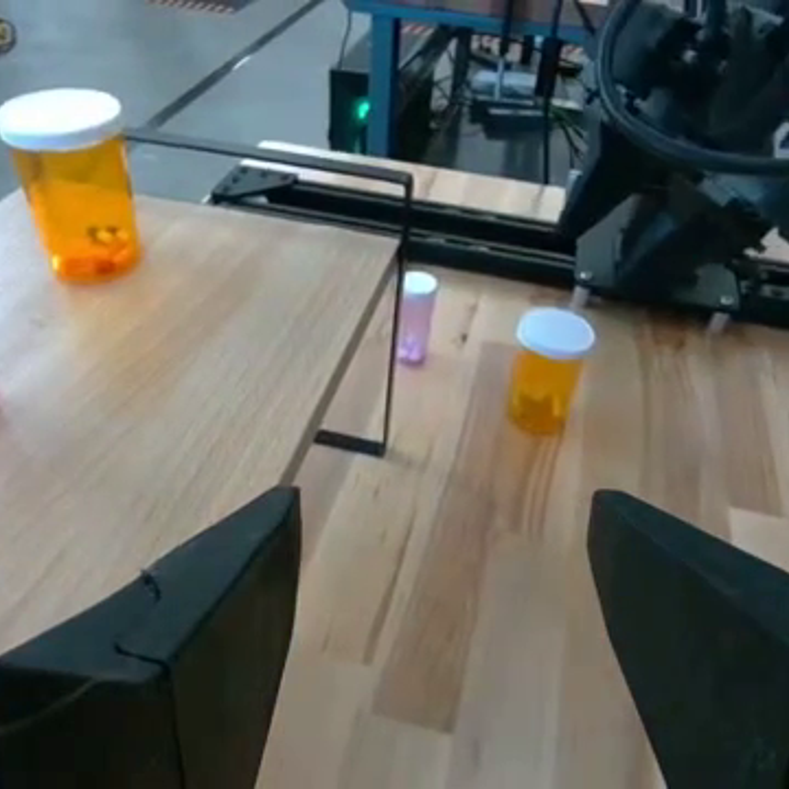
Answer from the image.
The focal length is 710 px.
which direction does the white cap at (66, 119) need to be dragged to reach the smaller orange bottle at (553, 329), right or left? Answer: right
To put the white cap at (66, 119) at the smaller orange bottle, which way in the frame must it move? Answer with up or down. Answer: down
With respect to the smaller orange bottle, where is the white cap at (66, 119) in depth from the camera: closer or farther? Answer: closer
